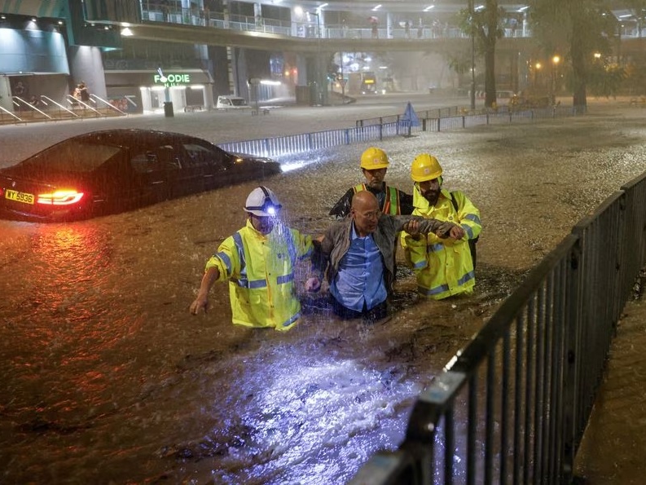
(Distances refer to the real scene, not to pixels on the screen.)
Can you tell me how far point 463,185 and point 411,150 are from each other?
706cm

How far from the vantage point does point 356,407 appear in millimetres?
3932

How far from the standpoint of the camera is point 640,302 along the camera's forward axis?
216 inches

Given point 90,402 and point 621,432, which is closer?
point 621,432

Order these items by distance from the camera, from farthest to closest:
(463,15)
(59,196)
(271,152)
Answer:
1. (463,15)
2. (271,152)
3. (59,196)

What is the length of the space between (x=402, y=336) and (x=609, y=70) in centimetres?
4936

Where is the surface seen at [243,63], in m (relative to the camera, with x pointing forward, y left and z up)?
(59.62, 7.39, 16.69)

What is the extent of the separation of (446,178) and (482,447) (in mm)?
10415

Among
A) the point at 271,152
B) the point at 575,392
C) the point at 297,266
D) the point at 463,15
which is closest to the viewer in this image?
the point at 575,392

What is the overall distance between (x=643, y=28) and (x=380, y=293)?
81781 mm

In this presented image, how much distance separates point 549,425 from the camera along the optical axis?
268cm

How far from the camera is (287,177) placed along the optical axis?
1425cm

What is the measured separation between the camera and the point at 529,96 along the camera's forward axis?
4833 cm

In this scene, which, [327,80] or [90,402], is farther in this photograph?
[327,80]

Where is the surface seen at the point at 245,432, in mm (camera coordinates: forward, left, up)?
(3734, 453, -1112)

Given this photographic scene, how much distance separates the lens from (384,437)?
3.58 m

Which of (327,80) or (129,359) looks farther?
(327,80)

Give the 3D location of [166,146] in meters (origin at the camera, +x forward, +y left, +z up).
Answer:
(10.68, 2.62, 1.61)

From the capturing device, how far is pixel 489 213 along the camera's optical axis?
9.71 m

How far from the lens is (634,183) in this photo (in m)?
4.85

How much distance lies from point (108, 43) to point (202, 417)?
44143mm

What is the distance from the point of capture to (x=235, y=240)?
4746 mm

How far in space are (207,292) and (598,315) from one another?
8.31ft
